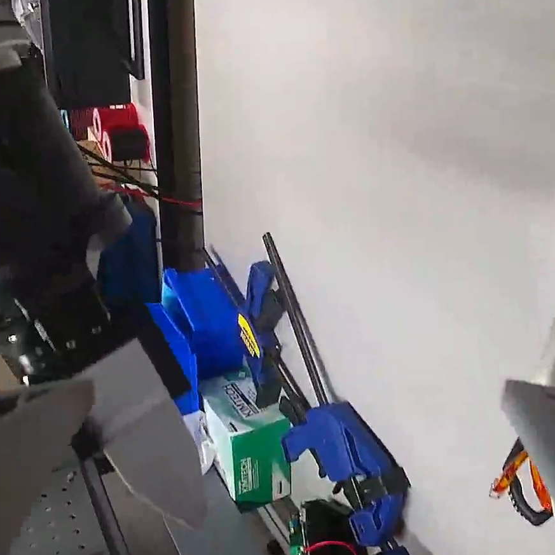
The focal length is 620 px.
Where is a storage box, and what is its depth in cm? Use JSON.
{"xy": [247, 434], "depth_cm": 68.7}
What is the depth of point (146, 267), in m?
1.049
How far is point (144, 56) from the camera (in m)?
0.962
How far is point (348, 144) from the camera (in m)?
0.509
